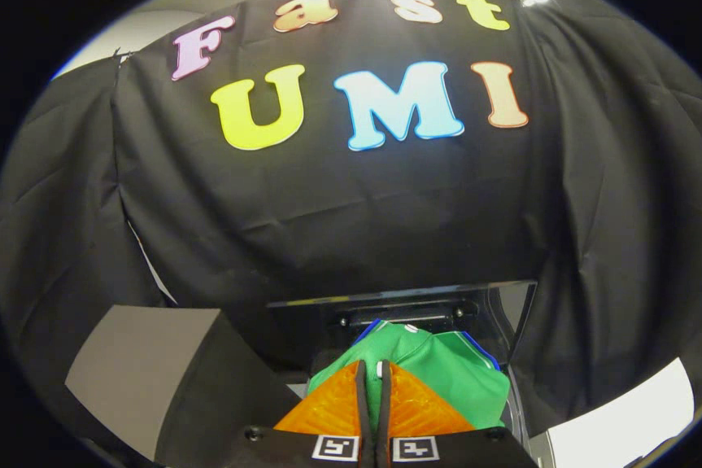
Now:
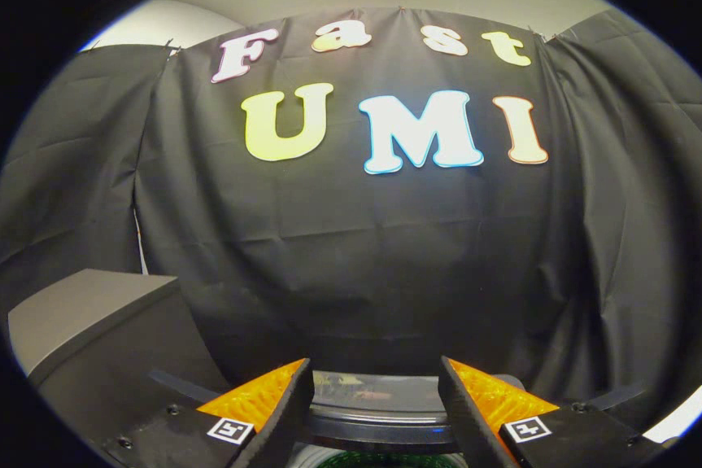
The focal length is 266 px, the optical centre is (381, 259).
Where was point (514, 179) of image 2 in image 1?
[495, 144]
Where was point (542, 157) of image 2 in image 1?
[522, 120]
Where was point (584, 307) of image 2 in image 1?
[563, 260]
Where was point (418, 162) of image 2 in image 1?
[400, 135]
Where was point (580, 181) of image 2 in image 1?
[560, 146]
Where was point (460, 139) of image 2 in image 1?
[440, 110]
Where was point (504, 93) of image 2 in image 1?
[483, 59]
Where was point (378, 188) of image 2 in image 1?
[364, 164]
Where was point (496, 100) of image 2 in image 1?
[475, 66]
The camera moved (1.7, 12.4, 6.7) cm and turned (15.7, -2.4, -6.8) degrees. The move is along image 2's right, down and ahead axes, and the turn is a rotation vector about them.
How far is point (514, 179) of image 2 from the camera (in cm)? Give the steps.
Same point in image 1: (495, 144)
Lens distortion: too large to triangulate
Depth by eye ≈ 75.2 cm
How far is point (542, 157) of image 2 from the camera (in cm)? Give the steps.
Same point in image 1: (522, 120)
Lens distortion: too large to triangulate
Depth by eye ≈ 74.2 cm
